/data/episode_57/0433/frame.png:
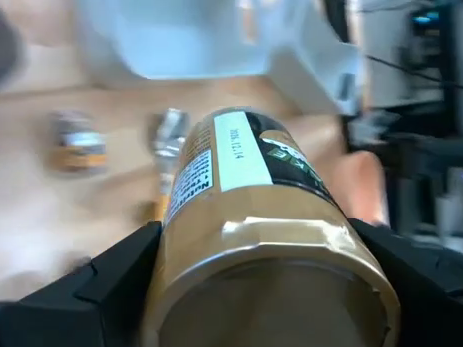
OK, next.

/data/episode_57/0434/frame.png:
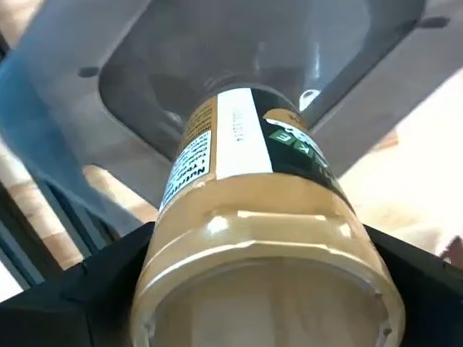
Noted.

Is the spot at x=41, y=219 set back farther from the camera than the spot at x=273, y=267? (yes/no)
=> Yes.
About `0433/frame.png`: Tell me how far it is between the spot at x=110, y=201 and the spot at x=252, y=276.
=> 11.4 inches.
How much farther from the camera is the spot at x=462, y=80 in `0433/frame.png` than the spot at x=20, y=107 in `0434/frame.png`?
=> 30.4 inches.
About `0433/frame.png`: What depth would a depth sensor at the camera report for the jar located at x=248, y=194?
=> 3.1 inches.
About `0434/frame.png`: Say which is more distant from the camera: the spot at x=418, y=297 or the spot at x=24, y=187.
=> The spot at x=24, y=187.
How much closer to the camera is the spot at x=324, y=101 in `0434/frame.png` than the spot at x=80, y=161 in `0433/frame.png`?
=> 2.5 inches.
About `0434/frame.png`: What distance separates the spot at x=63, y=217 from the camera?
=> 8.2 inches.
